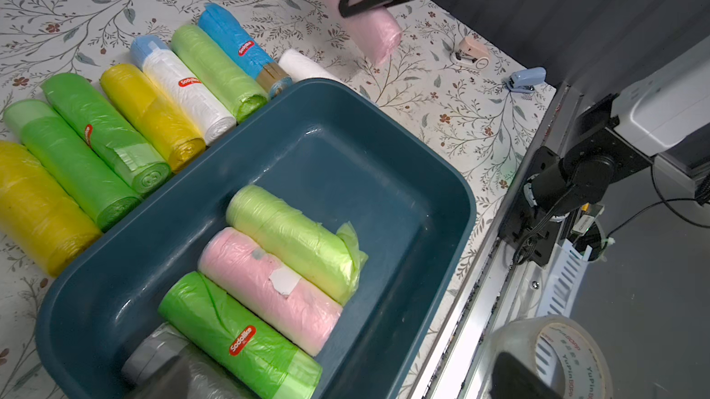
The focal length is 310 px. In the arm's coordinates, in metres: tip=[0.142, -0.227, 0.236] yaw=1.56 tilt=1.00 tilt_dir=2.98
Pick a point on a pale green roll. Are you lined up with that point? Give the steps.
Pale green roll: at (325, 256)
Where the gripper would land if lowered vertically: (290, 376)
Gap right in the image ≈ 0.025 m
Gap up in the image ≈ 0.091 m
Image right, in the arm's axes = (cos(yaw), sin(yaw)) = (cos(1.56), sin(1.56)) = (0.011, 1.000)
Image up, in the arm's axes = (-sin(yaw), cos(yaw)) = (-1.000, 0.011)
Move = gap right * image right + gap up * image up = 0.025 * (0.011, 1.000) + 0.091 * (-1.000, 0.011) = (-0.091, 0.026) m
New position = tip + move = (0.142, -0.227) + (-0.091, 0.026) = (0.051, -0.201) m
Length of the move = sqrt((-0.091)^2 + 0.026^2) = 0.095 m
Lined up (within 0.02 m)? 0.095 >= 0.02, so no
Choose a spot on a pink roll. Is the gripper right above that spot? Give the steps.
Pink roll: at (277, 294)
Where the gripper would land if lowered vertically: (290, 376)
Gap right in the image ≈ -0.017 m
Gap up in the image ≈ 0.058 m
Image right, in the arm's axes = (cos(yaw), sin(yaw)) = (cos(1.56), sin(1.56)) = (0.011, 1.000)
Image up, in the arm's axes = (-sin(yaw), cos(yaw)) = (-1.000, 0.011)
Move = gap right * image right + gap up * image up = -0.017 * (0.011, 1.000) + 0.058 * (-1.000, 0.011) = (-0.058, -0.016) m
New position = tip + move = (0.142, -0.227) + (-0.058, -0.016) = (0.084, -0.243) m
Length of the move = sqrt((-0.058)^2 + (-0.016)^2) = 0.060 m
Lined up (within 0.02 m)? 0.060 >= 0.02, so no
